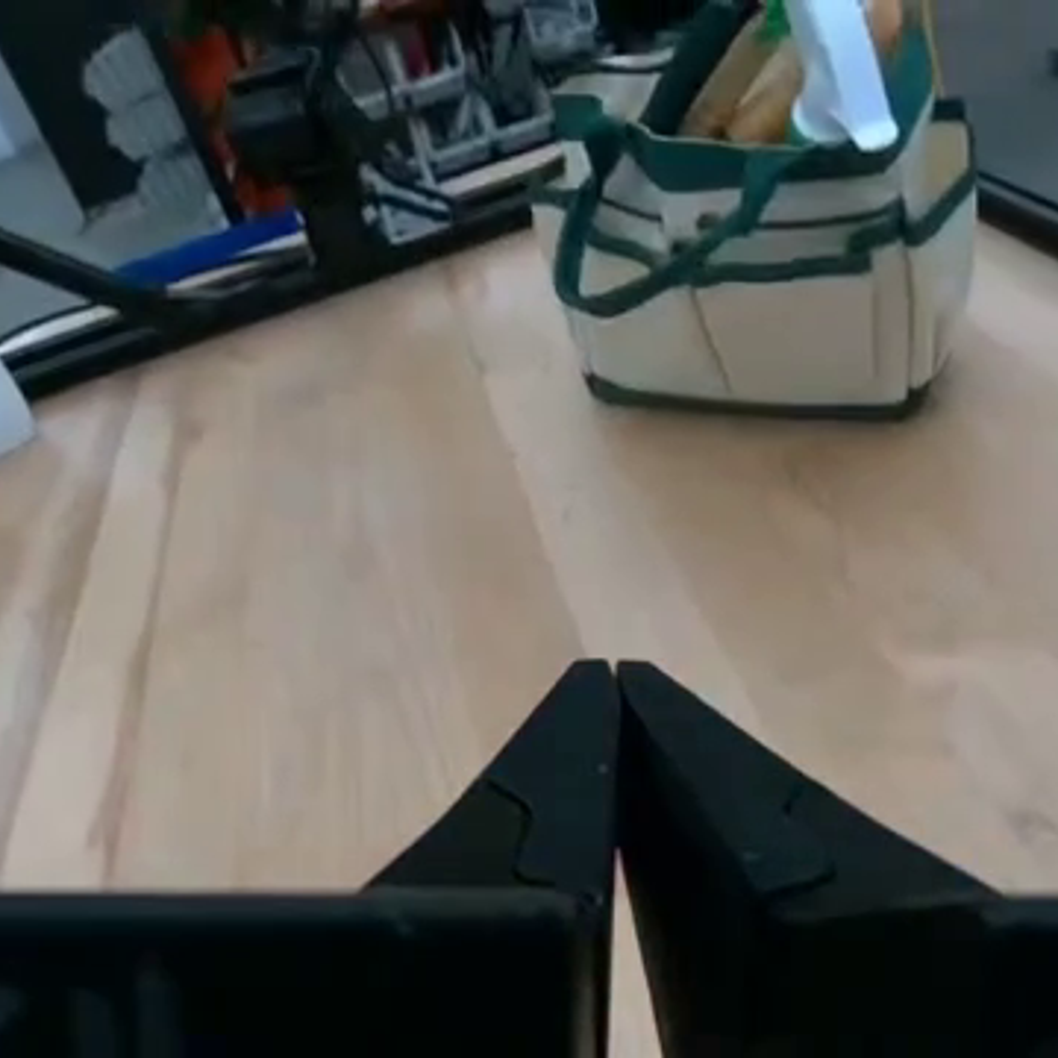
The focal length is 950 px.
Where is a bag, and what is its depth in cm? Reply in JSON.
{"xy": [759, 263], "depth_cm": 35.7}
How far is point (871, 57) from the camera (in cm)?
29.7
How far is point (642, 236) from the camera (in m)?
0.391
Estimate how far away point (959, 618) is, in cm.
32.8
